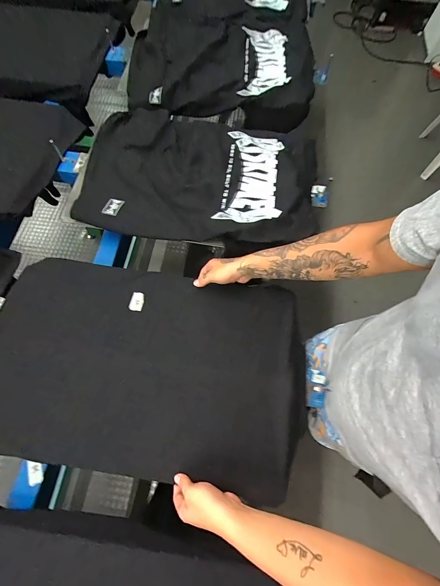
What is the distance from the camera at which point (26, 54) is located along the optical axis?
3.815 ft

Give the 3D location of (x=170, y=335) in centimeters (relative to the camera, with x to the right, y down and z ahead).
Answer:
(-11.0, 9.5, 57.8)

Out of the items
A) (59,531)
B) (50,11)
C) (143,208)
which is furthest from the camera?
(50,11)

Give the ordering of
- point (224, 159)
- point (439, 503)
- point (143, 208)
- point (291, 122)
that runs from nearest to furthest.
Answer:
1. point (439, 503)
2. point (143, 208)
3. point (224, 159)
4. point (291, 122)

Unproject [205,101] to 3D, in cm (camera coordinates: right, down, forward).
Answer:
(-4.7, -62.2, 83.8)

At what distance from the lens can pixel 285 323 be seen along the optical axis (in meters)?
0.561

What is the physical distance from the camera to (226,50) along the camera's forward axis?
80.6cm

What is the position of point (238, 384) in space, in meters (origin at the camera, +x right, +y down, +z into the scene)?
(0.041, 0.198, 0.556)

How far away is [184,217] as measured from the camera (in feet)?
2.113

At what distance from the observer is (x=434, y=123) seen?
6.050ft

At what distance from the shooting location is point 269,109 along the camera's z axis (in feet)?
2.704

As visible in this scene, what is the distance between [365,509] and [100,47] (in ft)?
6.312

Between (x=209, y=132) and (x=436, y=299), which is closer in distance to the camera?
(x=436, y=299)

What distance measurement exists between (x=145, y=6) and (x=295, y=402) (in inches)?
68.17

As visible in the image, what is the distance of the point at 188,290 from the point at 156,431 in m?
0.294

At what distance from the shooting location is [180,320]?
58.1 centimetres

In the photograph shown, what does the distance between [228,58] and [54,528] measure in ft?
4.156

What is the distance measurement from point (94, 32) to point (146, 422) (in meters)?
1.411

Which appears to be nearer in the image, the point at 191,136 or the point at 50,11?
the point at 191,136

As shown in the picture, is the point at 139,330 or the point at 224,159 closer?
the point at 139,330

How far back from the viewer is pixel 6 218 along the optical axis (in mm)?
695

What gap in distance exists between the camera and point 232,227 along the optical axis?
61.3 centimetres

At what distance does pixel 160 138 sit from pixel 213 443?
2.483ft
